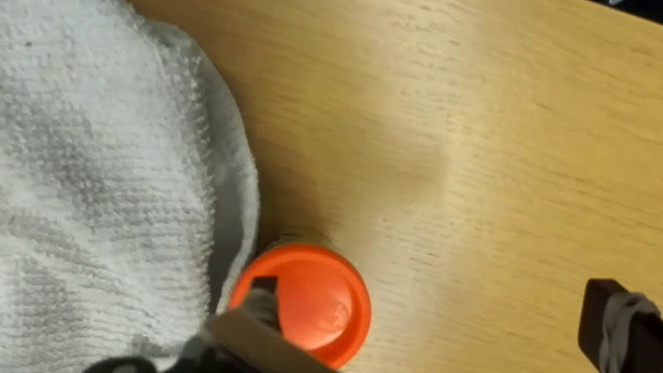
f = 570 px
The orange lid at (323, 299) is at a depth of 20.3 cm.
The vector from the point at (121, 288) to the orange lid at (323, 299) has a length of 9.8 cm.
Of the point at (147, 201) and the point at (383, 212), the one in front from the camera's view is the point at (147, 201).
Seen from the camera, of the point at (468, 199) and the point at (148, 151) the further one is the point at (468, 199).
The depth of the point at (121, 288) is 24.4 cm.
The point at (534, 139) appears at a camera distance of 25.3 cm.
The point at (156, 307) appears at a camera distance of 23.2 cm.
